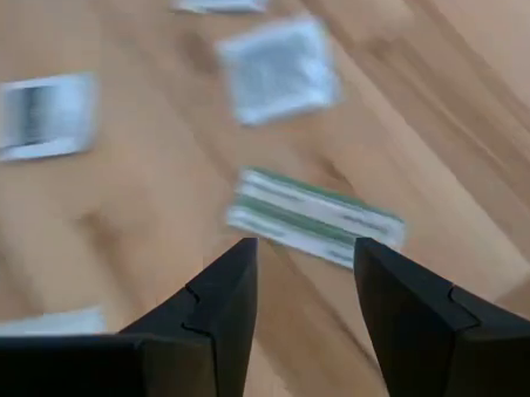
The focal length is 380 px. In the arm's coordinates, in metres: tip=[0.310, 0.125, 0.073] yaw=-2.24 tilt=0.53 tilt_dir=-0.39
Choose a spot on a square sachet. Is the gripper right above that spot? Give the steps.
Square sachet: pixel (278, 70)
Going straight down, the gripper lands at: (324, 247)
Error right in the picture ≈ -0.025 m
Error up in the picture ≈ 0.100 m
Picture right, in the arm's axes = (cos(yaw), sin(yaw)) = (cos(-2.24), sin(-2.24)) = (-0.620, -0.784)
Picture up, in the arm's axes = (-sin(yaw), cos(yaw)) = (0.784, -0.620)
Move = error right · picture right + error up · picture up = -0.025 · (-0.620, -0.784) + 0.100 · (0.784, -0.620) = (0.094, -0.042) m
Target = tip + move = (0.310, 0.125) + (0.094, -0.042) = (0.404, 0.083) m
Length of the move = √(0.094² + (-0.042)²) = 0.103 m
Lined up (within 0.02 m)? 0.103 ≥ 0.02, so no
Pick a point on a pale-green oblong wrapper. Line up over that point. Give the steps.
Pale-green oblong wrapper: pixel (314, 217)
Going straight down, the gripper lands at: (324, 247)
Error right in the picture ≈ -0.005 m
Error up in the picture ≈ 0.016 m
Picture right, in the arm's axes = (cos(yaw), sin(yaw)) = (cos(-2.24), sin(-2.24)) = (-0.620, -0.784)
Picture up, in the arm's axes = (-sin(yaw), cos(yaw)) = (0.784, -0.620)
Move = error right · picture right + error up · picture up = -0.005 · (-0.620, -0.784) + 0.016 · (0.784, -0.620) = (0.016, -0.006) m
Target = tip + move = (0.310, 0.125) + (0.016, -0.006) = (0.326, 0.119) m
Length of the move = √(0.016² + (-0.006)²) = 0.017 m
Lined up already (within 0.02 m)? 0.017 < 0.02, so yes
